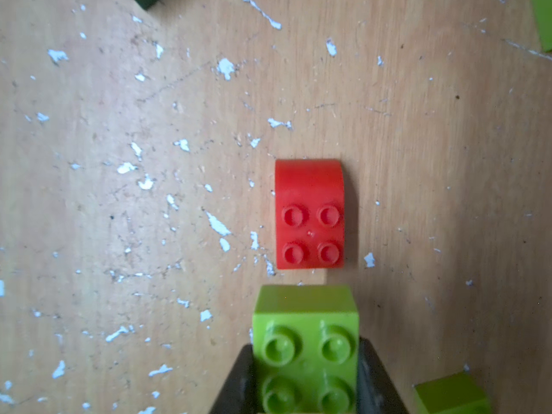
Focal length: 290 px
distance, fingertips to the lime green studded brick @ column 306, row 319: 21 mm
